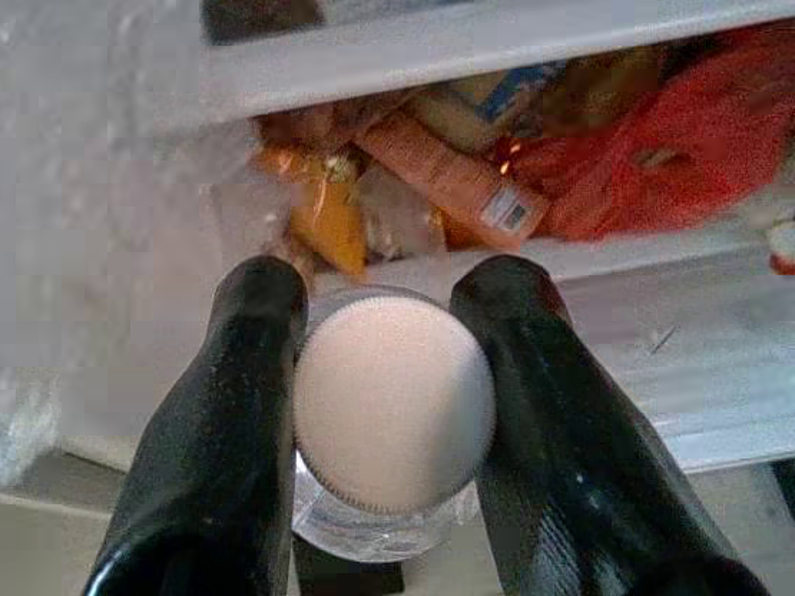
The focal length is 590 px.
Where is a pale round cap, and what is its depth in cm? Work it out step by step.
Location: (396, 406)
Edges: (393, 297), (393, 513)
Size in the image = 513 - 297 = 216 px
Actual size ≈ 2.8 cm
Depth = focal length × actual size / size in the image = 590 × 2.8 / 216 = 7.6 cm
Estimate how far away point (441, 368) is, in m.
0.079
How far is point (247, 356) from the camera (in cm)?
7.1
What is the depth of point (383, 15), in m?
0.330
